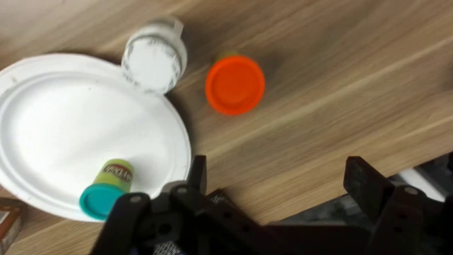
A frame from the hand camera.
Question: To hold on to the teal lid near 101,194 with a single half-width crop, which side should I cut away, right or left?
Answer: Right.

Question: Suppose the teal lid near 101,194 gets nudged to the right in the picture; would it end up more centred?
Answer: Yes.

